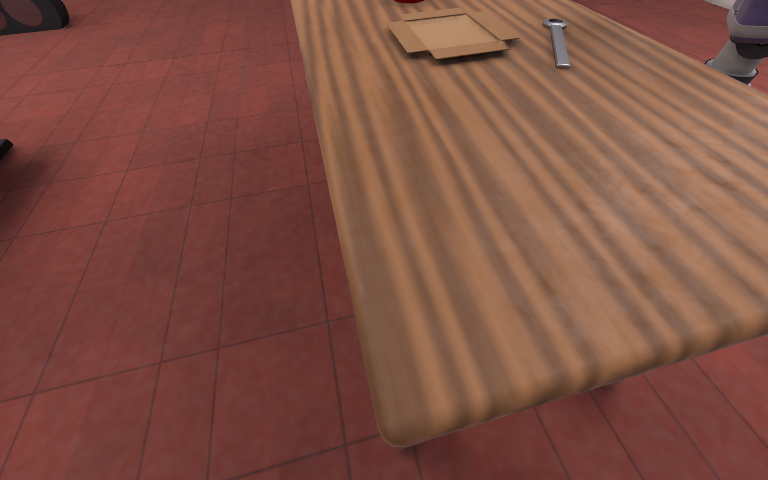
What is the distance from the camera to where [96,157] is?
1.903 meters

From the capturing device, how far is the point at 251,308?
124.8cm

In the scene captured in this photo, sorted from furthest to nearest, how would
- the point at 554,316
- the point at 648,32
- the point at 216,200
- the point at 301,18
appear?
the point at 648,32 > the point at 216,200 > the point at 301,18 > the point at 554,316

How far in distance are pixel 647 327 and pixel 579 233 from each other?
0.123 m

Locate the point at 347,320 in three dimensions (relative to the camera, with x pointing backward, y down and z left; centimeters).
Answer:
(-120.6, 32.3, 14.6)

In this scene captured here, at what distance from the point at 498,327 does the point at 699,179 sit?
1.303 feet

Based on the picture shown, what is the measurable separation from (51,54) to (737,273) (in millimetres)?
4828

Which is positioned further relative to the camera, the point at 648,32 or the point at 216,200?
the point at 648,32

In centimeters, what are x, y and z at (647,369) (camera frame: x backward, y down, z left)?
(-29.2, 12.6, -25.6)

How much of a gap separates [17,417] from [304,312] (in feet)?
3.261

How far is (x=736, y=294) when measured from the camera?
32.1 centimetres

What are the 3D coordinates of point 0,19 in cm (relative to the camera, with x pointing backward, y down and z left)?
(-318.7, -233.6, 406.2)

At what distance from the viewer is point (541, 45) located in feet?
2.374

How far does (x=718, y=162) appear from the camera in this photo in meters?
0.451

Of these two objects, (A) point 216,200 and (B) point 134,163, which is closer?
(A) point 216,200

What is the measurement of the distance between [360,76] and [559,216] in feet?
1.631

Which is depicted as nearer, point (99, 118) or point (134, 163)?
point (134, 163)

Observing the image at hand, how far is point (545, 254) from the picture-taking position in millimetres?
358

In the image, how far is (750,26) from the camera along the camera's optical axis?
2.381ft

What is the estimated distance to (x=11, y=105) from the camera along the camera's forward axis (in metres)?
2.336

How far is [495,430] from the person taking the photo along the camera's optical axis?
0.968m

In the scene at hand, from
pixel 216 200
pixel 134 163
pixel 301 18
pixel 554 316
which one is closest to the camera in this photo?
pixel 554 316

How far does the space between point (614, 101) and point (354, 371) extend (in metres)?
1.051
